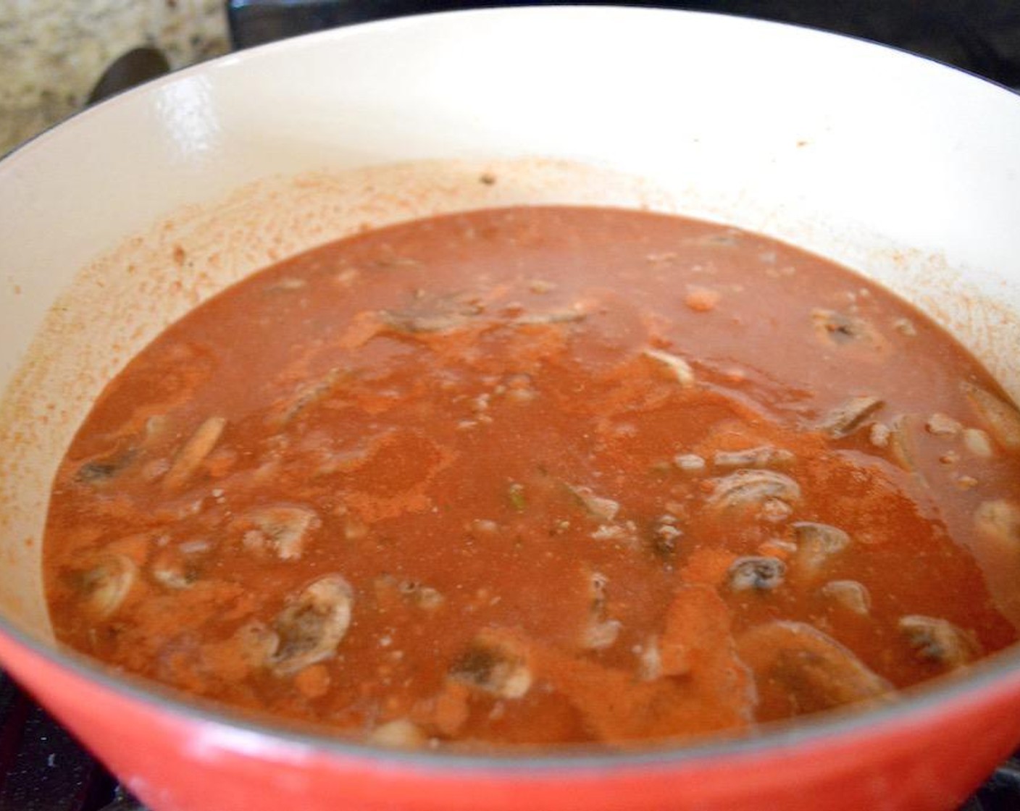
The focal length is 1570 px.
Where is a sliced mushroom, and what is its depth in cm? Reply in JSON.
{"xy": [806, 668], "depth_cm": 36.9}
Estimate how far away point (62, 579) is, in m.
0.402
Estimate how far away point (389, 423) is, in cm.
44.1
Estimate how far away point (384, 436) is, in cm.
43.5
